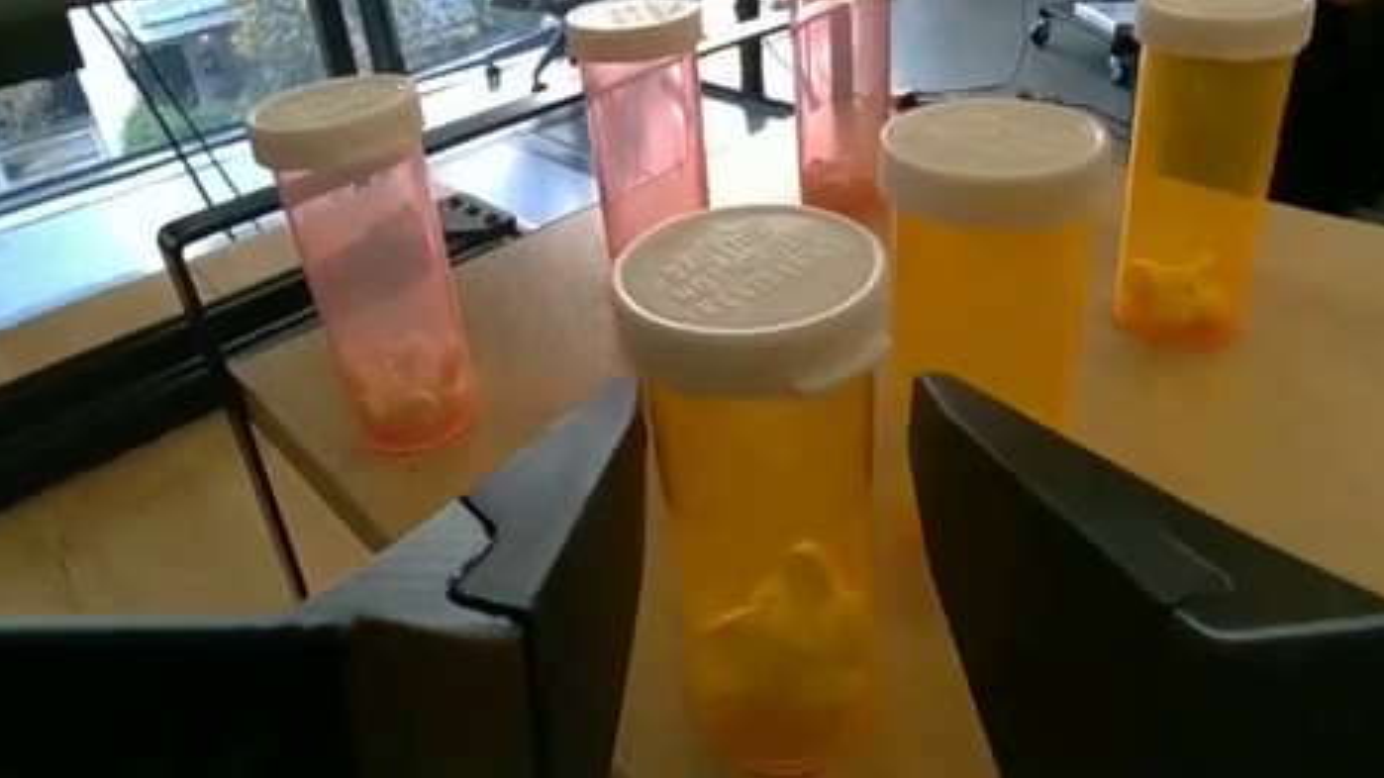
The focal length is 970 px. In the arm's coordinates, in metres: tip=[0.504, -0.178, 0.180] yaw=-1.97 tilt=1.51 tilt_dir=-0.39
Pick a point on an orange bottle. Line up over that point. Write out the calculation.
Orange bottle: at (758, 470)
Where the gripper would land: (795, 411)
Error right in the picture ≈ -0.005 m
Error up in the picture ≈ -0.015 m
Picture right, in the arm's axes = (cos(yaw), sin(yaw)) = (cos(-1.97), sin(-1.97)) = (-0.389, -0.921)
Picture up, in the arm's axes = (-sin(yaw), cos(yaw)) = (0.921, -0.389)
Move = error right × picture right + error up × picture up = -0.005 × (-0.389, -0.921) + (-0.015) × (0.921, -0.389) = (-0.012, 0.010) m
Target = tip + move = (0.504, -0.178) + (-0.012, 0.010) = (0.492, -0.168) m
Length of the move = √((-0.012)² + 0.010²) = 0.016 m
Lined up before moving (within 0.02 m)? 0.016 < 0.02, so yes
